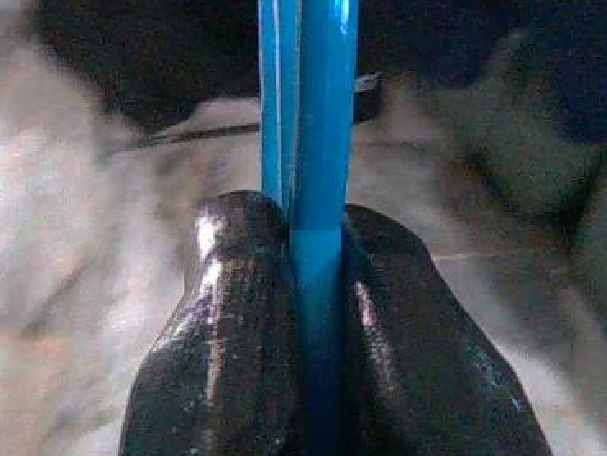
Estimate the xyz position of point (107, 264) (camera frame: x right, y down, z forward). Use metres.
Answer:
(-0.285, 0.054, 0.954)

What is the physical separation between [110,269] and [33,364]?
17.1 cm

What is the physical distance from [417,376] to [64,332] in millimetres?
886

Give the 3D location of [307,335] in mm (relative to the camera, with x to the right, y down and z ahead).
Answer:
(0, 12, 76)

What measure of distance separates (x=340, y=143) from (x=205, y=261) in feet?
0.066

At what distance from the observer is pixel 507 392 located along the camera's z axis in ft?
0.211

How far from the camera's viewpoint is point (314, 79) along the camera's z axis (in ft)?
0.238

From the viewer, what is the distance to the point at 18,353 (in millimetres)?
848

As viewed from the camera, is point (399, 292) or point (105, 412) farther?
point (105, 412)

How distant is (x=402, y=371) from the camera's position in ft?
0.208

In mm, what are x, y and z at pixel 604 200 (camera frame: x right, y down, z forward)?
(413, -38, 940)

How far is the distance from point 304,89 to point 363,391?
0.032m

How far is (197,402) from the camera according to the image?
0.059m

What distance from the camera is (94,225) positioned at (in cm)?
99.3

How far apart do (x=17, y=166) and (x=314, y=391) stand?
108.4 centimetres

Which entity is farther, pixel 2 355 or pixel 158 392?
pixel 2 355

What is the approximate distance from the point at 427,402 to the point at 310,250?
0.023 m

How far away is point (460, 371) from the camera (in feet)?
0.208

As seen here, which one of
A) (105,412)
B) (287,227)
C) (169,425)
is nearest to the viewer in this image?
(169,425)

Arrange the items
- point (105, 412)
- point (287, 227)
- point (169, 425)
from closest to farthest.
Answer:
point (169, 425) → point (287, 227) → point (105, 412)

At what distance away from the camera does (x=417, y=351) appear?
6.5cm

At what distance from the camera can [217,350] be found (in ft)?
0.205

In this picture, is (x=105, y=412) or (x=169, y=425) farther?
(x=105, y=412)
